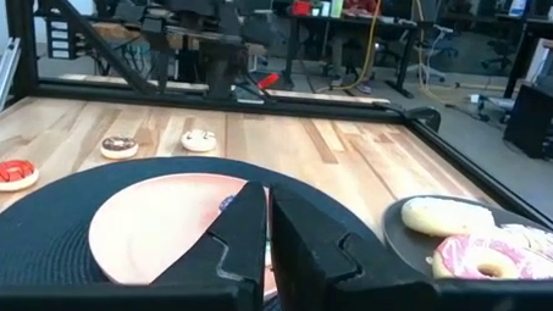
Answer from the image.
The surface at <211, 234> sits 0.075 metres from the camera.
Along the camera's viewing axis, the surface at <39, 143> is 0.530 metres out.
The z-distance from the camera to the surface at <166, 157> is 0.532 metres.
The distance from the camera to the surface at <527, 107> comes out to 3.265 metres.
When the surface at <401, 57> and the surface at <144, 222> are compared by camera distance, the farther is the surface at <401, 57>.
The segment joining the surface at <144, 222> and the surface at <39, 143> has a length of 0.267 metres.
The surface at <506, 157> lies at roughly 3.114 metres from the camera.
